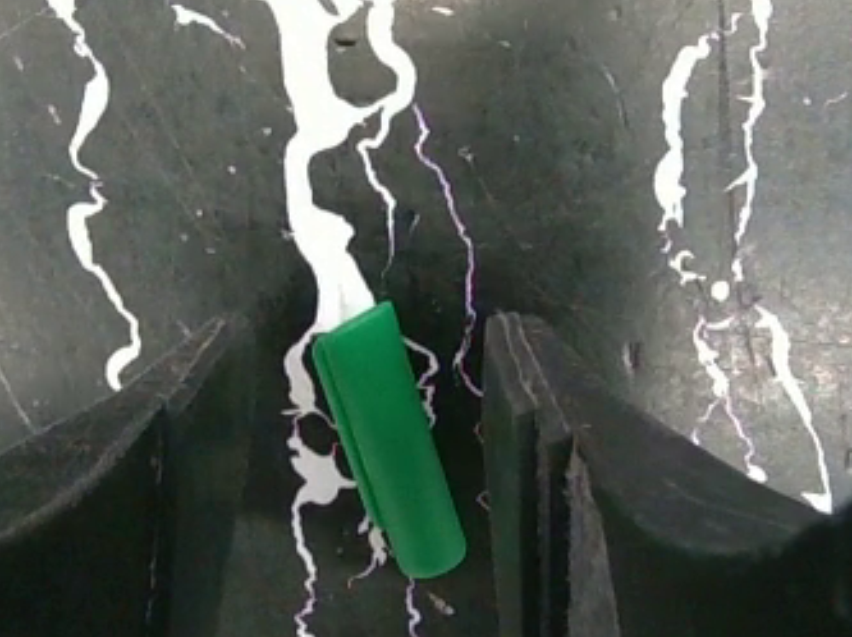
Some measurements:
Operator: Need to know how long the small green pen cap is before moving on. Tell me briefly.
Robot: It's 4.2 cm long.
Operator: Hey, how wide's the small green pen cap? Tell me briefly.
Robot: Around 1.4 cm across.
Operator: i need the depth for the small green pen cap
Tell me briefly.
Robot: 14.7 cm from the camera.
